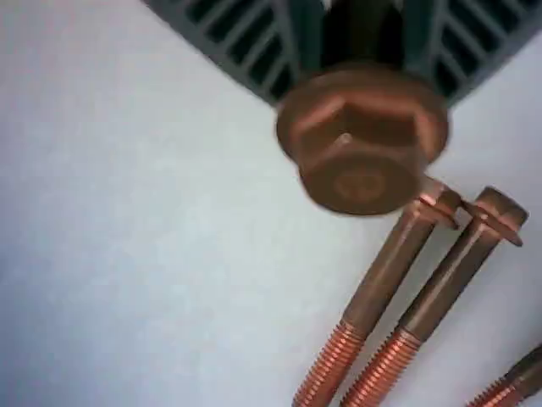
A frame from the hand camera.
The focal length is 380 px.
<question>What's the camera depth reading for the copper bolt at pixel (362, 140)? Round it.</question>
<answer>approximately 7 cm</answer>
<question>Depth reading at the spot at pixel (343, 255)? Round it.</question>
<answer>approximately 24 cm</answer>
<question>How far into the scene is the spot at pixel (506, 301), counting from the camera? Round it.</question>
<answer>approximately 24 cm</answer>
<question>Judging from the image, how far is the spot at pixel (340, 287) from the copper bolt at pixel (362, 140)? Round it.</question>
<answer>approximately 18 cm</answer>
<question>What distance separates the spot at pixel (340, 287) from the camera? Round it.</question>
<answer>approximately 24 cm</answer>
